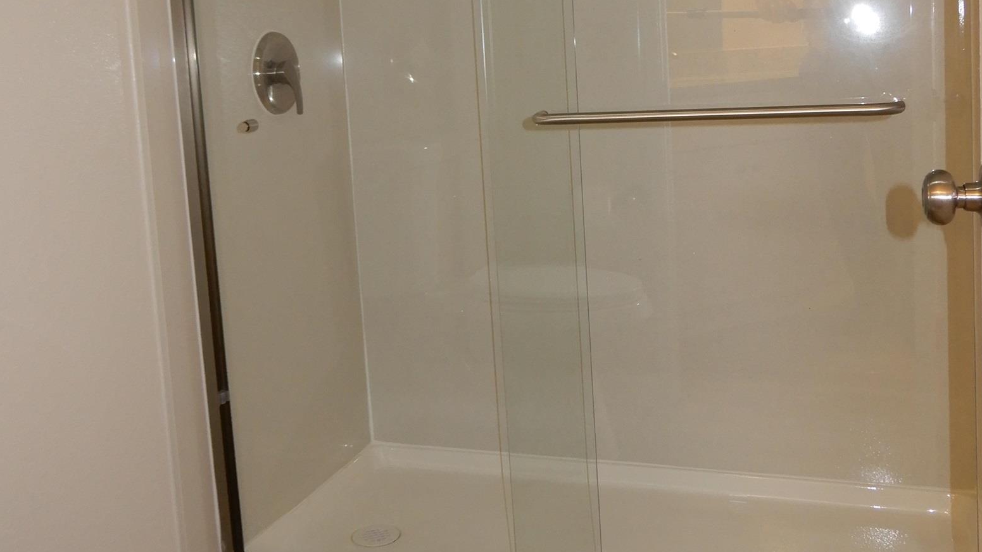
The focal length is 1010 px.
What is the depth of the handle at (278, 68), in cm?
224.6
